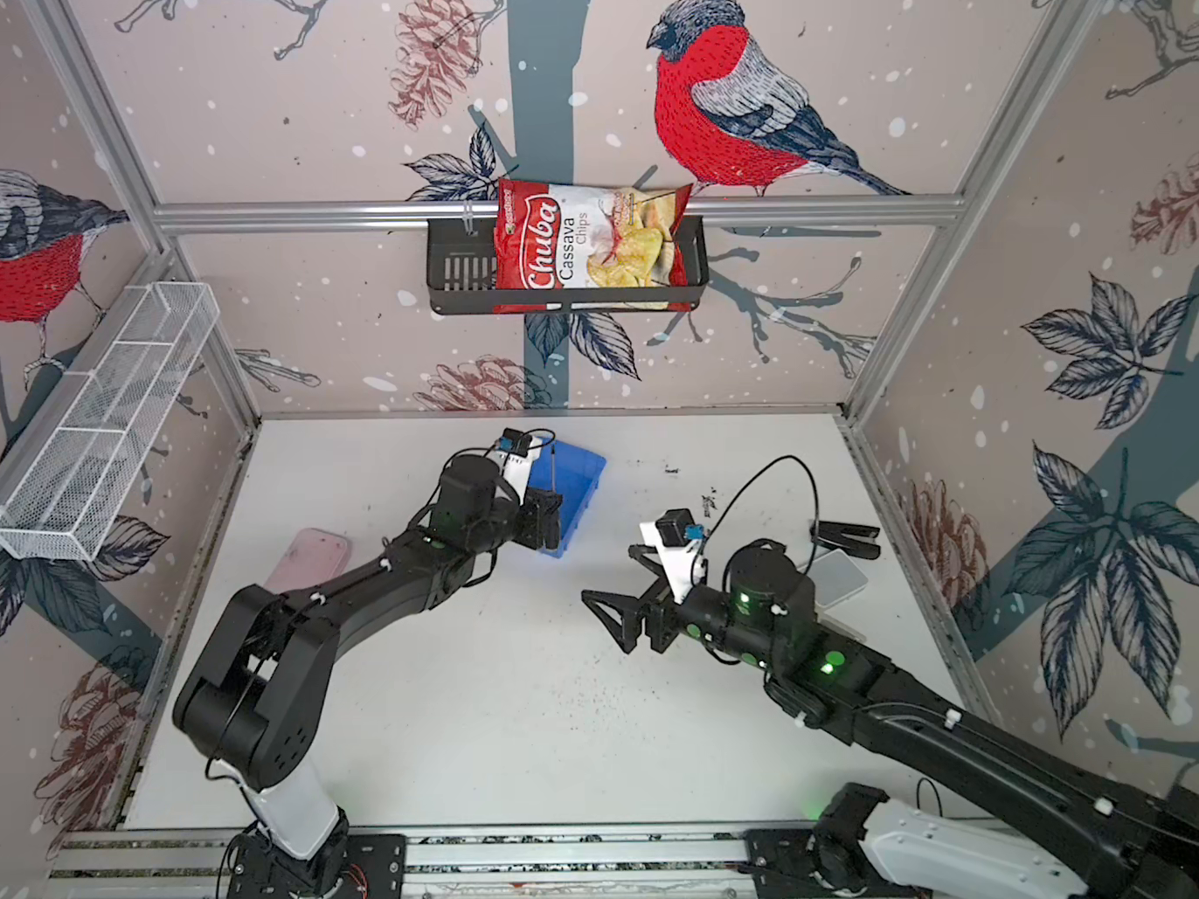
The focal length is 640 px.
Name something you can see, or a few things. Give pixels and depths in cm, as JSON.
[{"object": "black stapler", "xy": [851, 539], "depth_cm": 101.9}]
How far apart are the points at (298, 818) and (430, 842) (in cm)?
25.1
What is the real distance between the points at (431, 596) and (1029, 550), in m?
0.80
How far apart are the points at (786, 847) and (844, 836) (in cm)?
14.0
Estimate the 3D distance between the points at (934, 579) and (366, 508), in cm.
95.8
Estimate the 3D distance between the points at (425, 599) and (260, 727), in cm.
21.0
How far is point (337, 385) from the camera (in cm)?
122.6
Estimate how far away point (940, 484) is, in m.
1.03
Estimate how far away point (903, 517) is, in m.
1.13
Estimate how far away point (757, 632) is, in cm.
58.8
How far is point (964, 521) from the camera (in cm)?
97.1
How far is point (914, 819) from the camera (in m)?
0.61
